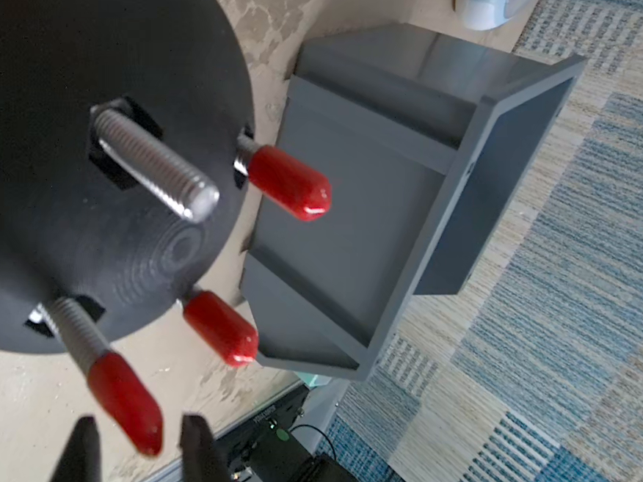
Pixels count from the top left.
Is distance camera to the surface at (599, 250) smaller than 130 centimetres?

yep

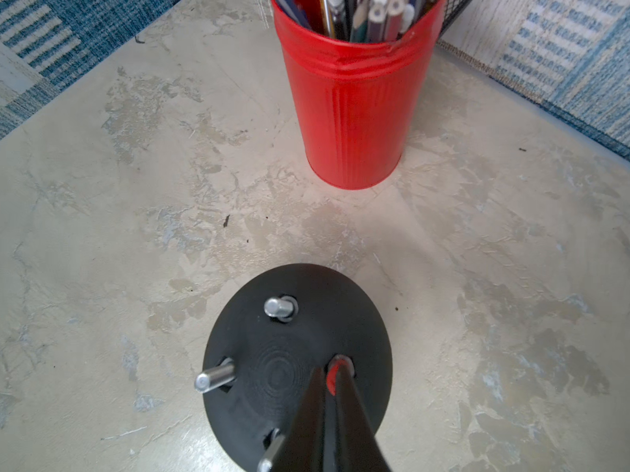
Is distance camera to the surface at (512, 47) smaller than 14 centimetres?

nope

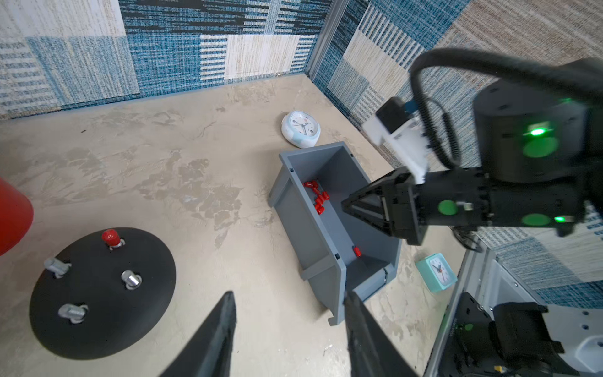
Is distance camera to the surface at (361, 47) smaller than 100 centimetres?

yep

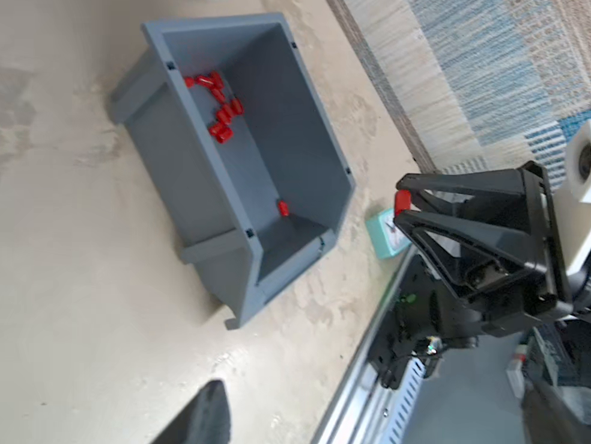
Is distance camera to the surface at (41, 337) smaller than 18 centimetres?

nope

